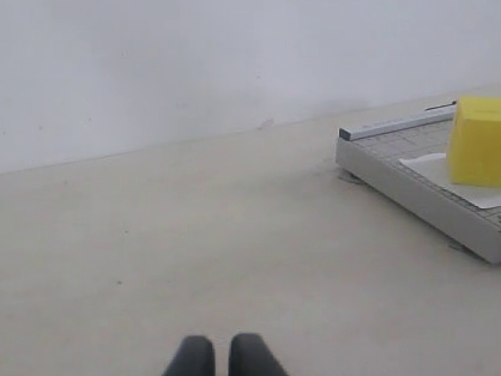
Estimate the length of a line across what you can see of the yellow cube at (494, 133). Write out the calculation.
Actual span ≈ 7.9 cm
Endpoints: (490, 185), (498, 98)
Apparent span = √((498 - 490)² + (185 - 98)²) = 87 px
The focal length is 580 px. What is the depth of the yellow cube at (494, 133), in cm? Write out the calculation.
Depth = focal length × actual span / apparent span = 580 × 7.9 / 87 = 52.7 cm
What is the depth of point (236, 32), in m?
0.668
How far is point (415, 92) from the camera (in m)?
0.811
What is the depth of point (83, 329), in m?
0.413
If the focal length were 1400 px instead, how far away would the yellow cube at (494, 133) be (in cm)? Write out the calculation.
Depth = focal length × actual span / apparent span = 1400 × 7.9 / 87 = 127.1 cm
